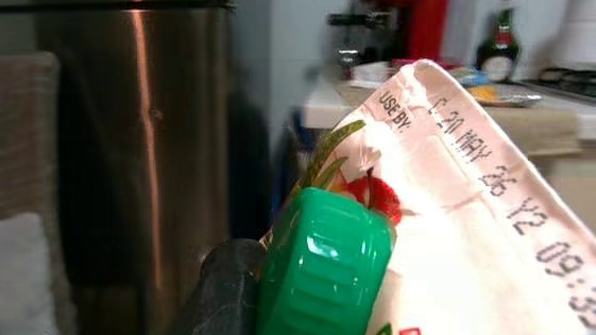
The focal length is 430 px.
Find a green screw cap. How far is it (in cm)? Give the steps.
Pixel: (322, 283)
Edge pixels: (264, 265), (373, 302)
Span in pixels = sqrt((373 - 264)**2 + (302 - 265)**2) = 115 px
Actual span ~ 1.8 cm
Depth = focal length * actual span / span in pixels = 430 * 1.8 / 115 = 6.7 cm
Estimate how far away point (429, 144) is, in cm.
7.8
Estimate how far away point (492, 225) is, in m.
0.066
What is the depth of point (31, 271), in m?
0.640
